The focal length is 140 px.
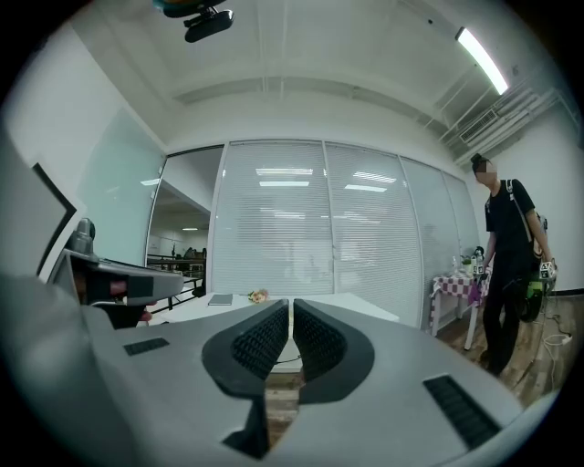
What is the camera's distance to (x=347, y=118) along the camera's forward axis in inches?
61.90

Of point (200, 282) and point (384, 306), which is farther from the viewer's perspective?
point (200, 282)

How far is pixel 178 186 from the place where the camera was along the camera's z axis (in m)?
2.15

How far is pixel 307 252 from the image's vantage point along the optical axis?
1189mm

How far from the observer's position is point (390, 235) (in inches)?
49.39

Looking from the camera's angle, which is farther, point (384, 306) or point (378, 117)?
point (378, 117)

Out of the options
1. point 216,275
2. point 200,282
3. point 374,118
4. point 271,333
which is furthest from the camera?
point 200,282

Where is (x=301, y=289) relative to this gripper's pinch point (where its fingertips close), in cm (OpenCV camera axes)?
(9.4, 43.6, 101.1)

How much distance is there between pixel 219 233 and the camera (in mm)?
1175

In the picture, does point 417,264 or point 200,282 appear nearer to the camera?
point 417,264

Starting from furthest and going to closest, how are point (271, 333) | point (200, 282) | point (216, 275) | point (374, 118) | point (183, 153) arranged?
point (200, 282) > point (374, 118) > point (183, 153) > point (216, 275) > point (271, 333)

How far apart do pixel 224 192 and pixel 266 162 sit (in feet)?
1.79

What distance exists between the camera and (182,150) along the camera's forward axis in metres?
1.34

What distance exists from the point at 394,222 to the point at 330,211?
754mm

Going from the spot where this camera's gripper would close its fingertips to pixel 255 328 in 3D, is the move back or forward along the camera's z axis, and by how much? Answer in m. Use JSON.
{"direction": "back", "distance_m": 0.040}

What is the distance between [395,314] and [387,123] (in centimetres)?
273.8

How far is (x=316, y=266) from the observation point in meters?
1.17

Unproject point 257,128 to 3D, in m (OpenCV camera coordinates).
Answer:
(-0.417, -1.297, 1.441)

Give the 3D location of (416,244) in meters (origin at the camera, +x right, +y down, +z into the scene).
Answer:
(1.434, 0.144, 1.249)

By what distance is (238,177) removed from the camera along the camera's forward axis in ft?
4.27

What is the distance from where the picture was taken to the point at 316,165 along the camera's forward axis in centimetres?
137.4

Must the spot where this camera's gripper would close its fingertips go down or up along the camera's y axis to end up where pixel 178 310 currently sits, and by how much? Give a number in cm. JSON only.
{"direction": "down", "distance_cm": 36.8}

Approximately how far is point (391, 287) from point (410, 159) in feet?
5.99

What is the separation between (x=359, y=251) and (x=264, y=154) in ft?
4.63

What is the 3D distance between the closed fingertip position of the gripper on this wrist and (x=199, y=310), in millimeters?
810

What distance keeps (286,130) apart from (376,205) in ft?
4.50

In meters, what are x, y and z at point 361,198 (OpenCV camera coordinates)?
(0.735, -0.355, 1.319)
